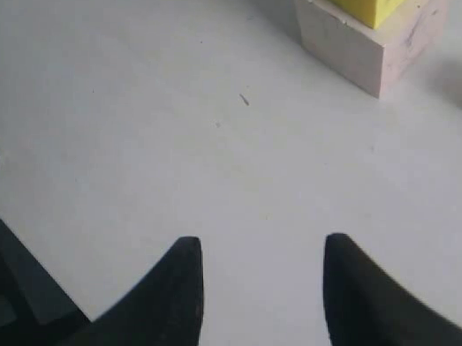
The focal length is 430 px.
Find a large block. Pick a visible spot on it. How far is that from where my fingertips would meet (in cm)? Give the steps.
Where the fingertips would meet: at (262, 268), depth ≈ 12.0 cm
Large block: at (371, 57), depth ≈ 30.5 cm
Forward = object depth - fingertip depth = 30.5 - 12.0 = 18.5 cm
Right of the fingertips ≈ 7.8 cm
Down from the fingertips ≈ -9.6 cm
Total distance = √(forward² + right² + down²) = √(18.5² + 7.8² + (-9.6)²) = 22.3 cm
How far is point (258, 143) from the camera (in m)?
0.365
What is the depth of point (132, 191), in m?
0.377
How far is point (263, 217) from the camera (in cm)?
34.3
